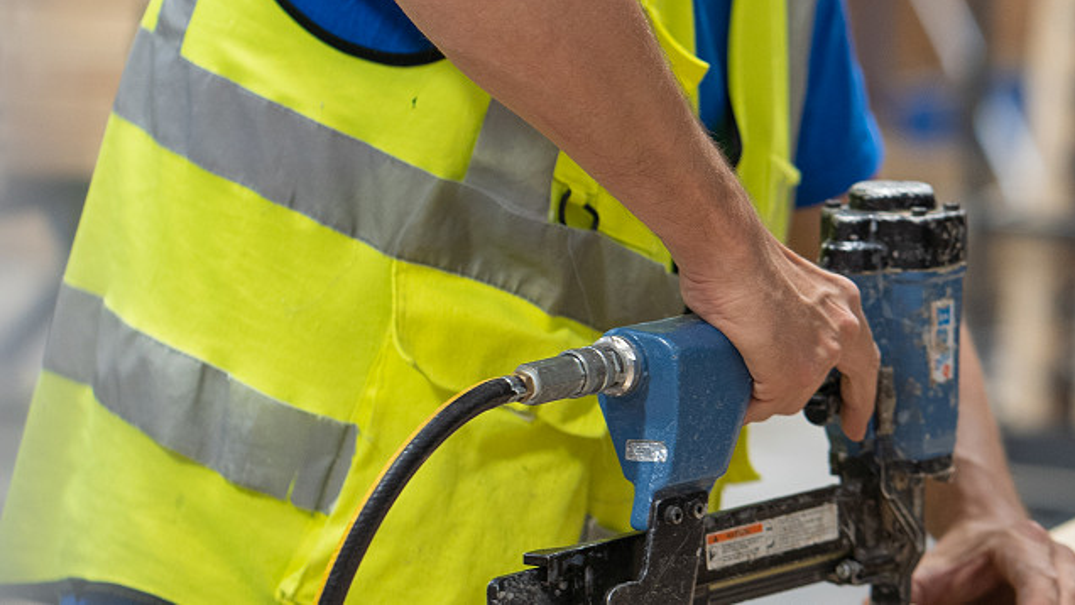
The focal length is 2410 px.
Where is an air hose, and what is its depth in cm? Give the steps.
Pixel: (460, 411)
Opposite edges: (315, 600), (619, 337)
Apparent size = sqrt((619 - 315)**2 + (600 - 337)**2) = 402 px
Real size ~ 19.9 cm
Distance from the camera = focal length * real size / apparent size = 2410 * 19.9 / 402 = 119.3 cm
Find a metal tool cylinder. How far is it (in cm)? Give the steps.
Pixel: (905, 313)
Opposite edges: (888, 181), (922, 472)
Apparent size = sqrt((922 - 888)**2 + (472 - 181)**2) = 293 px
Real size ~ 16.7 cm
Distance from the camera = focal length * real size / apparent size = 2410 * 16.7 / 293 = 137.4 cm
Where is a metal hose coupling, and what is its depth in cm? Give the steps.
Pixel: (582, 372)
Opposite edges: (523, 384), (638, 360)
Apparent size = sqrt((638 - 523)**2 + (384 - 360)**2) = 117 px
Real size ~ 5.9 cm
Distance from the camera = focal length * real size / apparent size = 2410 * 5.9 / 117 = 121.5 cm
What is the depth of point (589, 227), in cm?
135.3
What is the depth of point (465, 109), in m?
1.280
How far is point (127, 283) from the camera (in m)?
1.341
